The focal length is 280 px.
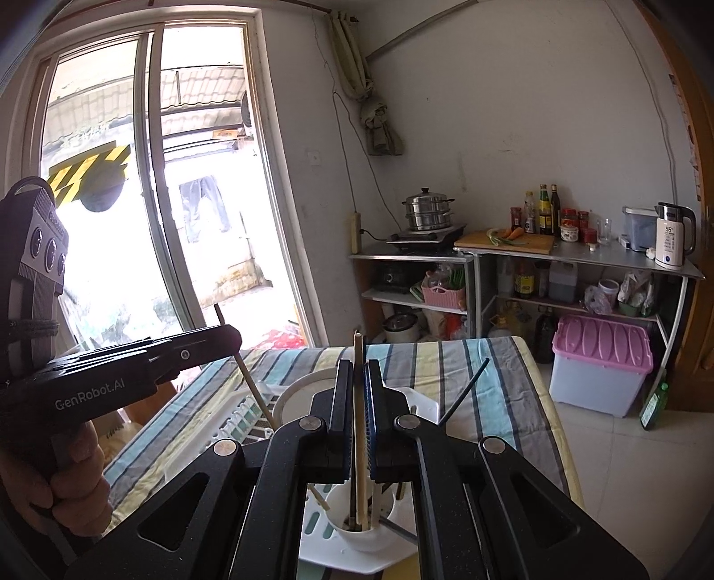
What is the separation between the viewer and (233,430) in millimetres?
381

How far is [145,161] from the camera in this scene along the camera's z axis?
84.6cm

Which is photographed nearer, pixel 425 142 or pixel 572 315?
pixel 572 315

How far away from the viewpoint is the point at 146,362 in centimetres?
8.3

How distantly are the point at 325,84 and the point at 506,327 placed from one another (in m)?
1.736

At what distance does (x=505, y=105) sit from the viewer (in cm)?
104.0

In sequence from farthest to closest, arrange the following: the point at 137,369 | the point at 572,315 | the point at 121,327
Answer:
the point at 572,315 > the point at 121,327 > the point at 137,369

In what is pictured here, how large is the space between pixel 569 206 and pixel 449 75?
3.345ft

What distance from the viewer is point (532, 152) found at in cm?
106.7

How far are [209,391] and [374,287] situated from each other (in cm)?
130.9

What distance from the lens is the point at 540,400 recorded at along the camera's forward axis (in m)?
0.330

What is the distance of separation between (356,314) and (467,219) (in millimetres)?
901

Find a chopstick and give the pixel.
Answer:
(359, 402)

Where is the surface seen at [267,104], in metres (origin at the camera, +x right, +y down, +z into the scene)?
(-0.466, -1.044, 1.147)

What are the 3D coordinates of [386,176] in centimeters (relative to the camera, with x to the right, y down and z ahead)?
(20.8, -81.7, 169.3)

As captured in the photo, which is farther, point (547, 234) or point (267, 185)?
point (267, 185)

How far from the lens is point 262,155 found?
1270mm

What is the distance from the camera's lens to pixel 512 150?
114.1cm
